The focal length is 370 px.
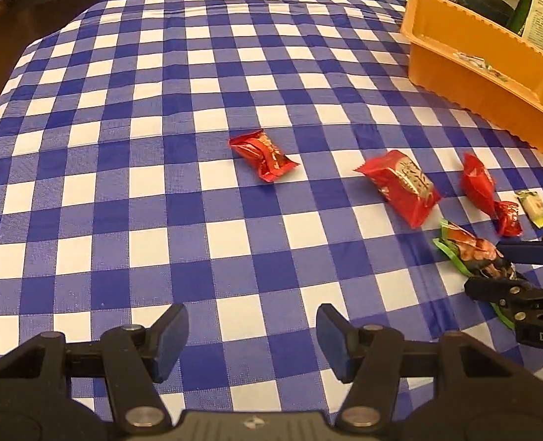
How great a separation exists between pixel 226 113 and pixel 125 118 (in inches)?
3.53

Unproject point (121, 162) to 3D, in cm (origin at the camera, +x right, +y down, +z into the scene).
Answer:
(-11.9, -4.6, 27.3)

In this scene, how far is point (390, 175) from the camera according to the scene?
10.42 inches

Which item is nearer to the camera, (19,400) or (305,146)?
(19,400)

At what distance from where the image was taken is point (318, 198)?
27.8 centimetres

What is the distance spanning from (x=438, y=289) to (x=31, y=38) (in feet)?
7.623

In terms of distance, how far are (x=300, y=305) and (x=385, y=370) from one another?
0.514ft

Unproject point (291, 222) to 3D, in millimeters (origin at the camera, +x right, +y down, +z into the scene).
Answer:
(14, 1, 264)

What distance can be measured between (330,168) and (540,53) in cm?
42.5

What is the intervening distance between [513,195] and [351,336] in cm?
31.3

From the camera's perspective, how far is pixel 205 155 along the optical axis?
0.286 metres

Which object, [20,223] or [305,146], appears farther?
[305,146]

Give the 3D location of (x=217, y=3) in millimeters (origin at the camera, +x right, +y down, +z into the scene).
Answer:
(-70, -293, 432)

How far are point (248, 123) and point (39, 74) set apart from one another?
0.809ft

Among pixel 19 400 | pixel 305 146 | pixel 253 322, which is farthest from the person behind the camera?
pixel 305 146

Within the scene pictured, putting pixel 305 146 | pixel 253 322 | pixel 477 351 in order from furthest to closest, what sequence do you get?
pixel 305 146
pixel 253 322
pixel 477 351

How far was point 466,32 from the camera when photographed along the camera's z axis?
434 millimetres

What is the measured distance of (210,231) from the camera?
0.827 feet

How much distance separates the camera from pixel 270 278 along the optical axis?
240 millimetres

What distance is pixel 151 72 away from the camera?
1.104 ft

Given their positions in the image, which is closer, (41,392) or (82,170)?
(41,392)

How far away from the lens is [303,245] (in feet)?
0.838

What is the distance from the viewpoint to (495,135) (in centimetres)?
35.9
